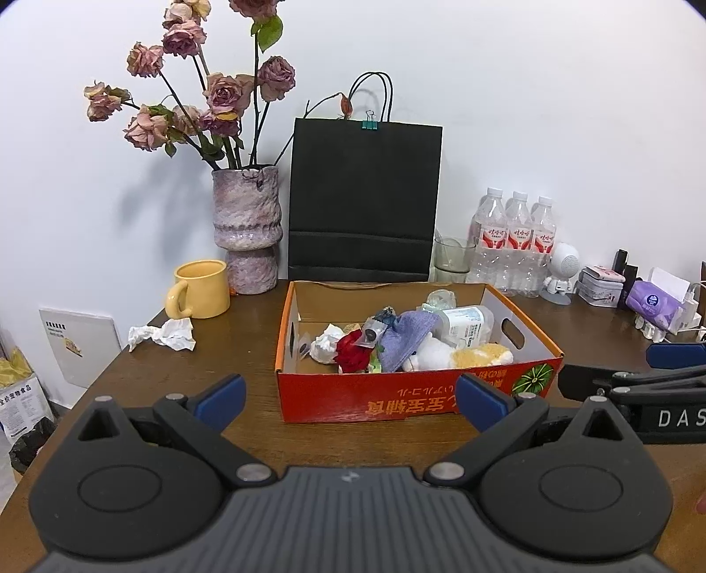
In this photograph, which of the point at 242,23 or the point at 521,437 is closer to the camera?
the point at 521,437

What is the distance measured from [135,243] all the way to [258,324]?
1.506 ft

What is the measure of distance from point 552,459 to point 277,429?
0.31m

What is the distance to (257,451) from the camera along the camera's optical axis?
0.944 ft

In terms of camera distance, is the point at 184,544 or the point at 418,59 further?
the point at 418,59

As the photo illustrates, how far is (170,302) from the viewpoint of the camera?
1.487 ft

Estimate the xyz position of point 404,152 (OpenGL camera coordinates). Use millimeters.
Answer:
(89, 236, -503)

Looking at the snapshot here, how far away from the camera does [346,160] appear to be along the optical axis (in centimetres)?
51.8

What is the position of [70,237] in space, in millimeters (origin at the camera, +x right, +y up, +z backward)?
(-804, 167, -676)

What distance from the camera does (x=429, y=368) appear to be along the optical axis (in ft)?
1.22

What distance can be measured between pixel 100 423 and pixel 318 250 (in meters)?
0.52

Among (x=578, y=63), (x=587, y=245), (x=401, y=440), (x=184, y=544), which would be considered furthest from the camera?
(x=587, y=245)

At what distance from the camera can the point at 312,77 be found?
1.775 feet

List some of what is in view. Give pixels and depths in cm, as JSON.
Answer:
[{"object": "purple cloth", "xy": [404, 339], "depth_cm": 42.6}, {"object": "crumpled tissue", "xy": [165, 335], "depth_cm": 44.0}, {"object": "yellow mug", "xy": [200, 288], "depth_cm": 49.6}, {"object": "red cardboard box", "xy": [397, 397], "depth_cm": 31.7}, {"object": "vase", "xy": [247, 228], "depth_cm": 54.8}, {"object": "red flower", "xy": [353, 354], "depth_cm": 35.6}]

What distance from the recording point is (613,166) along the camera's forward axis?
1.863ft

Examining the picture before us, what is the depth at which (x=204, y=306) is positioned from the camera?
51.1 centimetres

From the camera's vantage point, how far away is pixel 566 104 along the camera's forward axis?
0.52 metres

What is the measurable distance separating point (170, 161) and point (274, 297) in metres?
0.40
